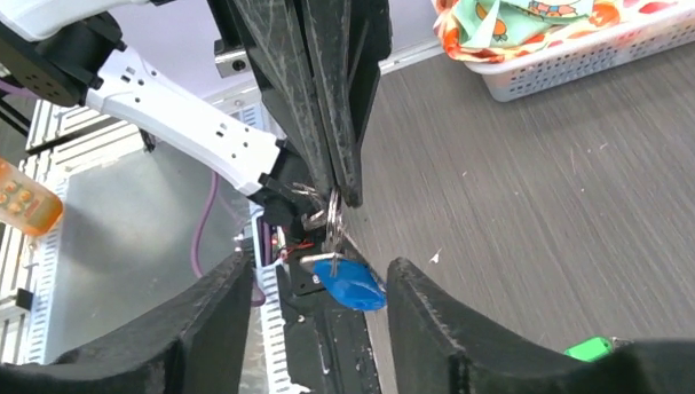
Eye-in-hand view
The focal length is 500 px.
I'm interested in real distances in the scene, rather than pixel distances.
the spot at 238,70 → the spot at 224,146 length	300 millimetres
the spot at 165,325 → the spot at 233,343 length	33 millimetres
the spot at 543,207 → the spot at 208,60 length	552 millimetres
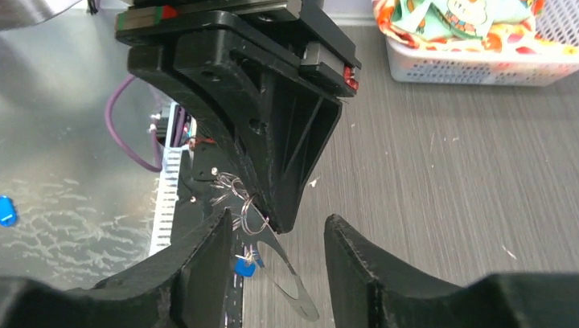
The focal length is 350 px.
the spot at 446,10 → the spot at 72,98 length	616 millimetres
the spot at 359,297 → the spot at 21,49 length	751 millimetres
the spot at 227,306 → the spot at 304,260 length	117 millimetres
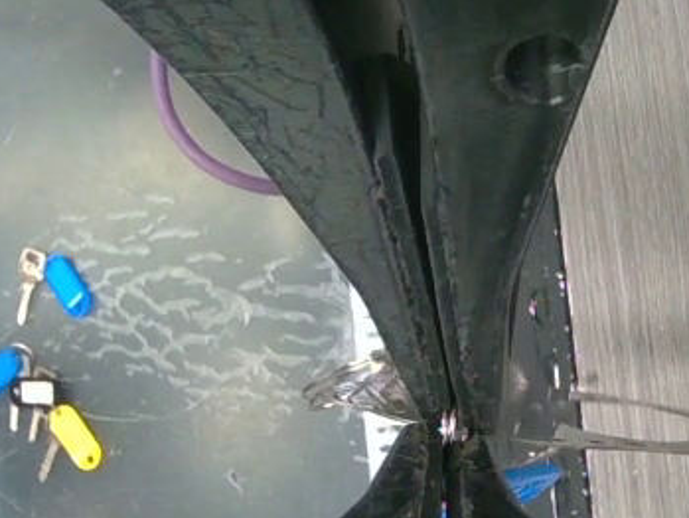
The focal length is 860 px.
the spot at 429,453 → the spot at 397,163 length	47 millimetres
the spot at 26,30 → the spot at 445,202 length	611 millimetres
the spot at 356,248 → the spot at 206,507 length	471 millimetres
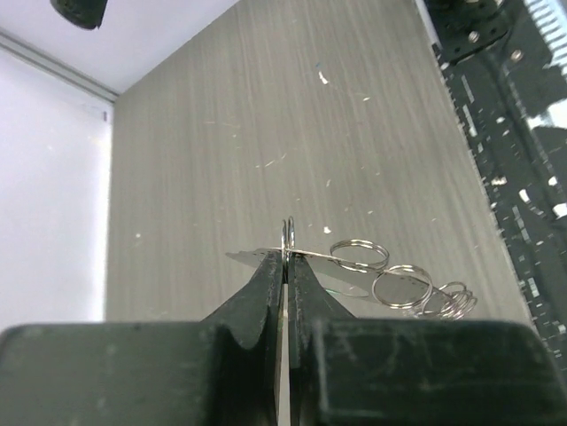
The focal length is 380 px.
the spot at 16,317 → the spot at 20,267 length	89 millimetres
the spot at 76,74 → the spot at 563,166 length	971 millimetres
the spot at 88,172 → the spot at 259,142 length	481 millimetres
